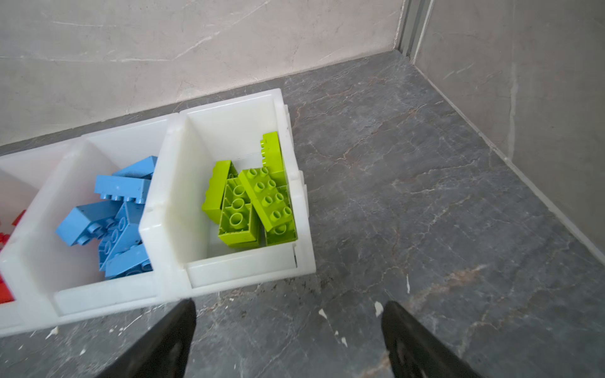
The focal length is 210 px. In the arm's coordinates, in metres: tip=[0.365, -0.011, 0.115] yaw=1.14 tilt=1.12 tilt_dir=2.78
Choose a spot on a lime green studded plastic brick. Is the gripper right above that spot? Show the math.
Lime green studded plastic brick: pixel (223, 171)
Spot straight below the gripper: (306, 333)
Gap right in the picture ≈ -0.084 m
Gap up in the picture ≈ 0.147 m
Picture right, in the arm's axes = (cos(yaw), sin(yaw)) = (cos(1.14), sin(1.14)) = (0.418, 0.909)
Picture up, in the arm's axes = (-sin(yaw), cos(yaw)) = (-0.909, 0.418)
Move = gap right × picture right + gap up × picture up = -0.084 × (0.418, 0.909) + 0.147 × (-0.909, 0.418) = (-0.169, -0.015) m
Target = tip + move = (0.365, -0.011) + (-0.169, -0.015) = (0.196, -0.026) m
Length of the move = √((-0.169)² + (-0.015)²) = 0.170 m
Lined up (within 0.02 m)? 0.170 ≥ 0.02, so no
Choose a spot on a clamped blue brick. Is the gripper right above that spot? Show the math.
Clamped blue brick: pixel (87, 222)
Spot straight below the gripper: (306, 333)
Gap right in the picture ≈ -0.188 m
Gap up in the picture ≈ 0.078 m
Picture right, in the arm's axes = (cos(yaw), sin(yaw)) = (cos(1.14), sin(1.14)) = (0.418, 0.909)
Picture up, in the arm's axes = (-sin(yaw), cos(yaw)) = (-0.909, 0.418)
Move = gap right × picture right + gap up × picture up = -0.188 × (0.418, 0.909) + 0.078 × (-0.909, 0.418) = (-0.149, -0.138) m
Target = tip + move = (0.365, -0.011) + (-0.149, -0.138) = (0.216, -0.149) m
Length of the move = √((-0.149)² + (-0.138)²) = 0.203 m
Lined up (within 0.02 m)? 0.203 ≥ 0.02, so no
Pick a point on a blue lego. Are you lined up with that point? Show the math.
Blue lego: pixel (123, 237)
Spot straight below the gripper: (306, 333)
Gap right in the picture ≈ -0.168 m
Gap up in the picture ≈ 0.074 m
Picture right, in the arm's axes = (cos(yaw), sin(yaw)) = (cos(1.14), sin(1.14)) = (0.418, 0.909)
Picture up, in the arm's axes = (-sin(yaw), cos(yaw)) = (-0.909, 0.418)
Move = gap right × picture right + gap up × picture up = -0.168 × (0.418, 0.909) + 0.074 × (-0.909, 0.418) = (-0.137, -0.122) m
Target = tip + move = (0.365, -0.011) + (-0.137, -0.122) = (0.228, -0.133) m
Length of the move = √((-0.137)² + (-0.122)²) = 0.183 m
Lined up (within 0.02 m)? 0.183 ≥ 0.02, so no
